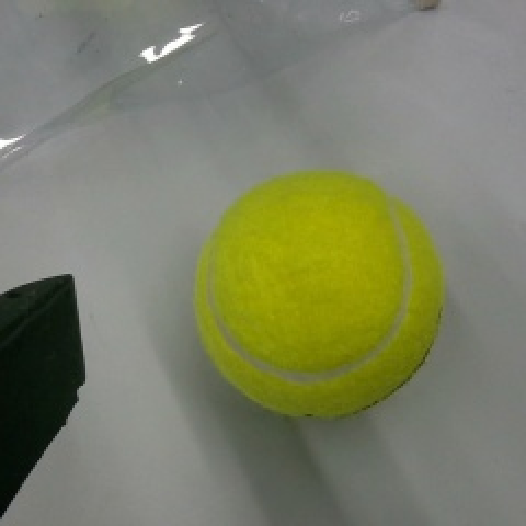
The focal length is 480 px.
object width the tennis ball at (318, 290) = 0.06 m
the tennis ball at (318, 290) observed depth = 0.10 m
